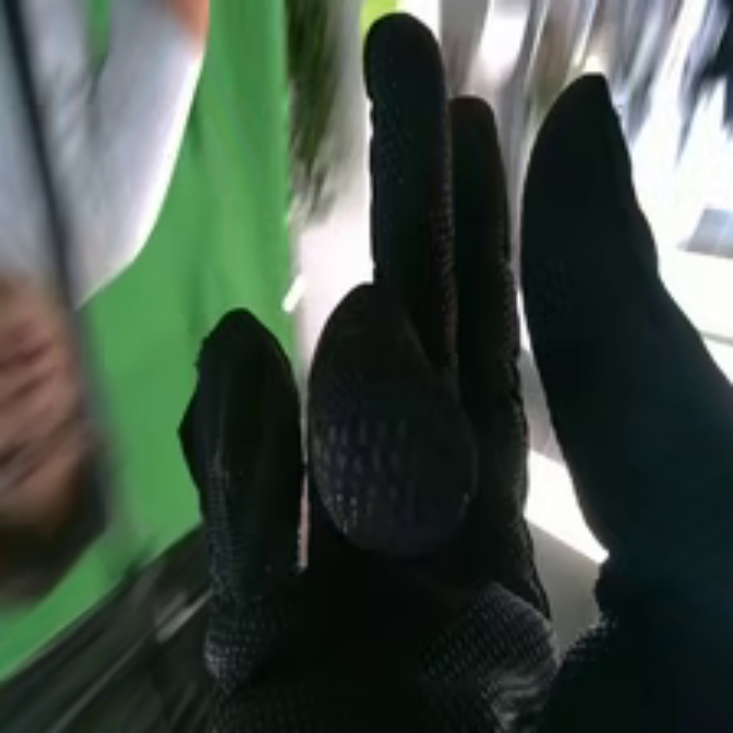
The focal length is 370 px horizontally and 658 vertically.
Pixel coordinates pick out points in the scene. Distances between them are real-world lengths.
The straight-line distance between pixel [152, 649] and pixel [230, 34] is 56.0 in.
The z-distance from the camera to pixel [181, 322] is 41.4 in.
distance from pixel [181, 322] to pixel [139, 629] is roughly 37.0 in
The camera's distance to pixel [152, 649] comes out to 61.0 in.
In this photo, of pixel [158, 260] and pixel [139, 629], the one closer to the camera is pixel [158, 260].
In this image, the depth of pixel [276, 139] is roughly 42.4 in.
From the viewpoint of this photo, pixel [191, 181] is 38.8 in away.
